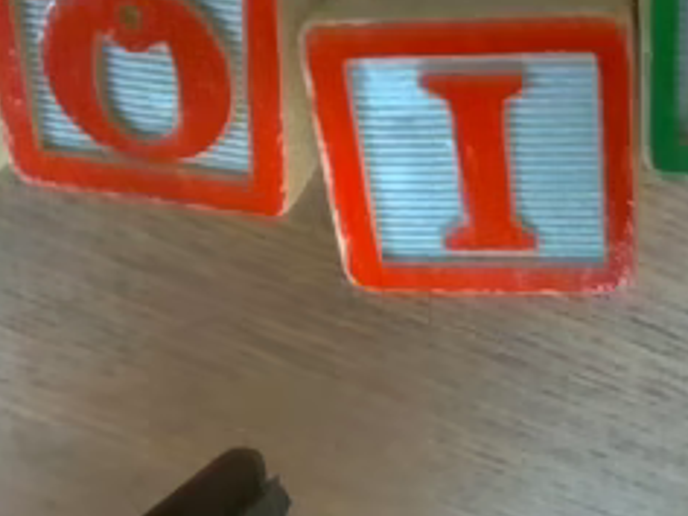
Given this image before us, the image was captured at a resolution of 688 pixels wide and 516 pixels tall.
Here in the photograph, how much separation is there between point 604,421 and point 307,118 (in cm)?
7.5

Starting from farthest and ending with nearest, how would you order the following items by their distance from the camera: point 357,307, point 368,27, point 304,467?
point 304,467 → point 357,307 → point 368,27

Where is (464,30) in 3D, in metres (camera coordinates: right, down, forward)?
(0.010, -0.020, 0.080)

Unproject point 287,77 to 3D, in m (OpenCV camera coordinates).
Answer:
(-0.005, -0.017, 0.089)

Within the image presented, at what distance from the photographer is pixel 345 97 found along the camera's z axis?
87mm

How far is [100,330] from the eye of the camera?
6.26 inches

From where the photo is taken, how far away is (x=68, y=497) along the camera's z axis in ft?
0.610

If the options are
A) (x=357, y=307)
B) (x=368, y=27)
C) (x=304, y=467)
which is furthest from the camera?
(x=304, y=467)

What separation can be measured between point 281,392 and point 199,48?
79 mm

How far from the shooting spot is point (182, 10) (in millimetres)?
87

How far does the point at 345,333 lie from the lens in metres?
0.145

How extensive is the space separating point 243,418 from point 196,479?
0.237 ft

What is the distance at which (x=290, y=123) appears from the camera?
0.301 ft

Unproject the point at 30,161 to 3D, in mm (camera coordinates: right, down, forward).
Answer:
(-31, -10, 102)

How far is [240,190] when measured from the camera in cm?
9.6

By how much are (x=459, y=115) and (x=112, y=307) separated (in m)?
0.086

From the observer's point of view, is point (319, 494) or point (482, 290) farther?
point (319, 494)

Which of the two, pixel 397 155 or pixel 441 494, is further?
pixel 441 494

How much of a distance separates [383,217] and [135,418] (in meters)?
0.089

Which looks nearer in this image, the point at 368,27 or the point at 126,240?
the point at 368,27

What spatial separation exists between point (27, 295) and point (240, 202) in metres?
0.073

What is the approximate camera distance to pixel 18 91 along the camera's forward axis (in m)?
0.097

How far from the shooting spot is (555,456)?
14.9cm
